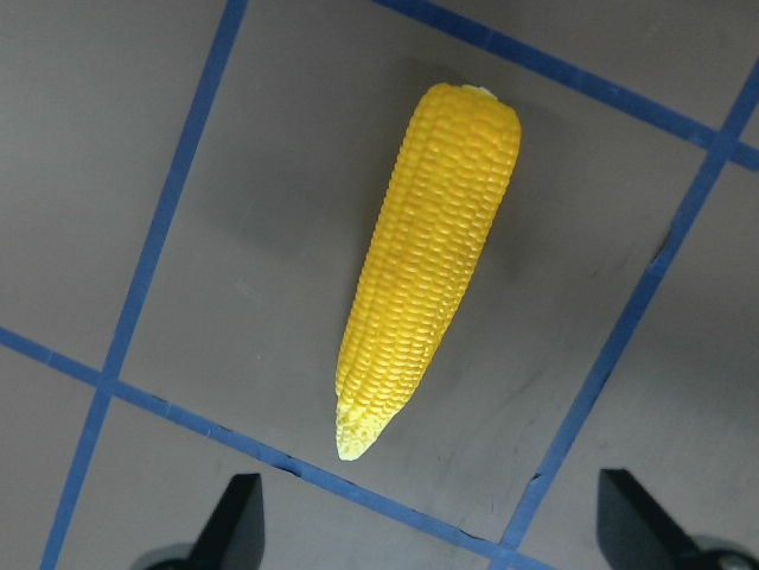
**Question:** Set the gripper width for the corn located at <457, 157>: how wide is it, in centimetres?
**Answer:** Approx. 4.6 cm.

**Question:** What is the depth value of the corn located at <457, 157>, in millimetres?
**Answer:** Approx. 221 mm.

